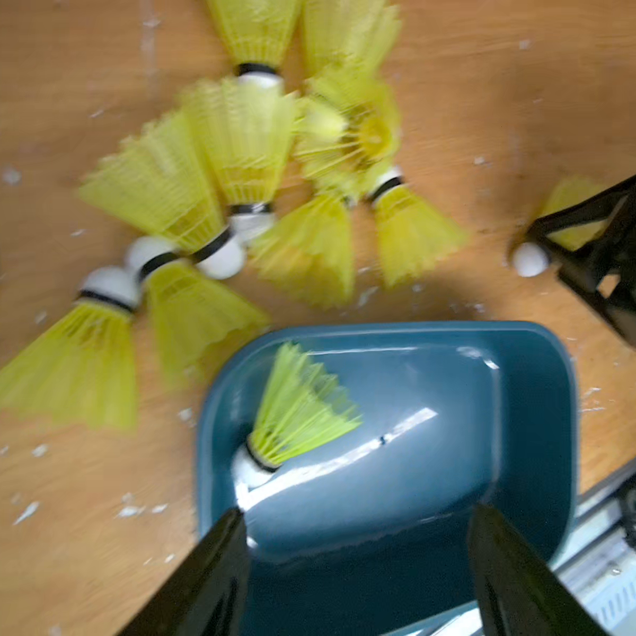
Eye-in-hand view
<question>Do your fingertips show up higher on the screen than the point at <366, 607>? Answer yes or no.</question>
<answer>yes</answer>
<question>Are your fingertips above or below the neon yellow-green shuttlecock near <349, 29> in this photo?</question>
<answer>below</answer>
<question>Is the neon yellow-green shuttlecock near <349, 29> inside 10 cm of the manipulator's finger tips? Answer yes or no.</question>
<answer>no</answer>
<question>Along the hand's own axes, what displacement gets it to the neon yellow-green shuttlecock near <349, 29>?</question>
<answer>right: 0.1 cm, up: 13.7 cm, forward: 20.3 cm</answer>
